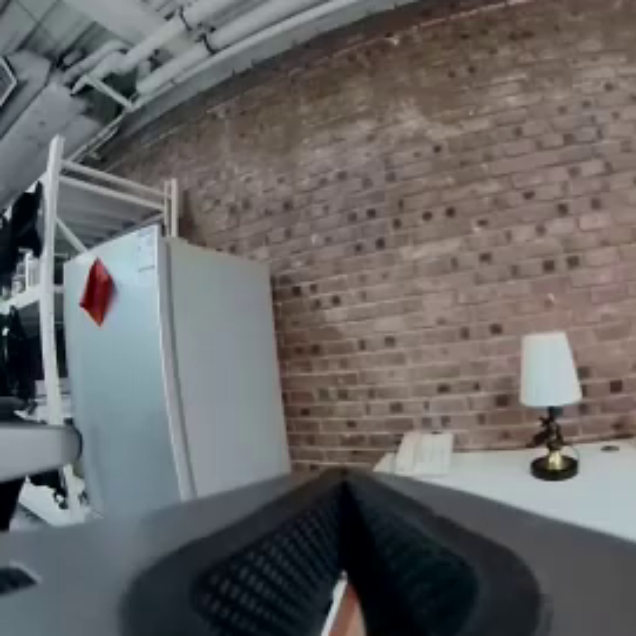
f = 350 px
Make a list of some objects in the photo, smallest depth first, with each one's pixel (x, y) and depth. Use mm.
- white table lamp: [550, 381]; 806 mm
- white refrigerator: [177, 395]; 836 mm
- white telephone: [425, 454]; 1034 mm

